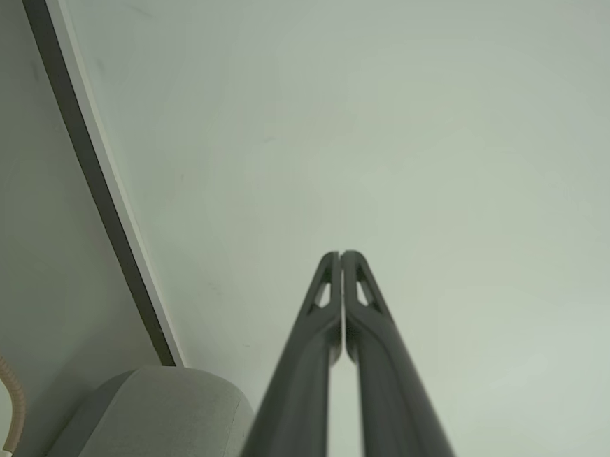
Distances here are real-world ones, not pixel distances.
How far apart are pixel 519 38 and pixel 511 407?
1000mm

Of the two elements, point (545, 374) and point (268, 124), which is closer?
point (268, 124)

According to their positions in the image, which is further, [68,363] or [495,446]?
[495,446]

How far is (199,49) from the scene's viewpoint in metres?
0.575

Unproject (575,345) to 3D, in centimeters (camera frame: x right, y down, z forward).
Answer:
(70.5, 30.7, 81.4)

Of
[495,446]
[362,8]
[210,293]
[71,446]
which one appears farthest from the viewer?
[495,446]

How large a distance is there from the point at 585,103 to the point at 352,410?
3.027 ft

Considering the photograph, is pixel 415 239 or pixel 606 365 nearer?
pixel 415 239

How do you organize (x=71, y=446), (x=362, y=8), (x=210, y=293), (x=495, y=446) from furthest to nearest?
(x=495, y=446) → (x=210, y=293) → (x=71, y=446) → (x=362, y=8)

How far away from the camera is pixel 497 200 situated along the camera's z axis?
64.8 cm

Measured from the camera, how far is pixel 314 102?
59.6cm

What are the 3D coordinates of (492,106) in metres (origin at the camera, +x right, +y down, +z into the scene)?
(0.326, -0.213, 0.566)

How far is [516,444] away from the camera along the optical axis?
105.6 centimetres

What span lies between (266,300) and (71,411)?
1.423 feet

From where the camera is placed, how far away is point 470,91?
0.559 m

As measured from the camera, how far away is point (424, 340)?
853 mm

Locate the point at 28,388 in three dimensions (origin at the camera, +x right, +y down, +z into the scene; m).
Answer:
(-0.460, 0.267, 0.579)

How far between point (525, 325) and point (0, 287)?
106.0 centimetres

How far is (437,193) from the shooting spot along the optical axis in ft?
2.150

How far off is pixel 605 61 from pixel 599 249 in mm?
389

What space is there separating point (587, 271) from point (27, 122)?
1128 mm

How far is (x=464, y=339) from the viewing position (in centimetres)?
83.9

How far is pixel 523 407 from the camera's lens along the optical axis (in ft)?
3.133
